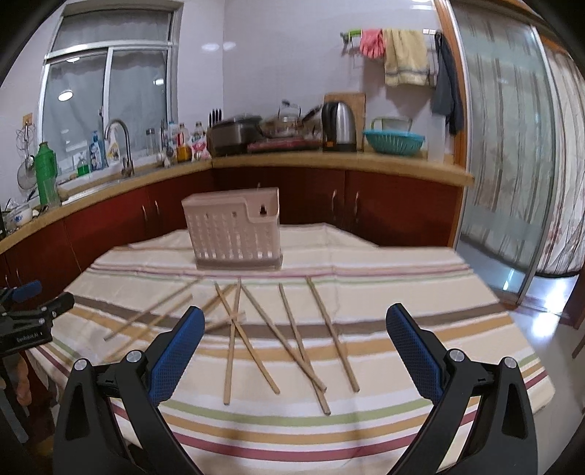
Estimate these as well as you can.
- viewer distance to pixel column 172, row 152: 121 centimetres
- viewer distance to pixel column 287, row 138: 101 centimetres
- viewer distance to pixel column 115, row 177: 103 centimetres
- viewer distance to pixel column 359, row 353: 25 centimetres
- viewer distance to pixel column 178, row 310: 33 centimetres
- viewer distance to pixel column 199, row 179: 102 centimetres
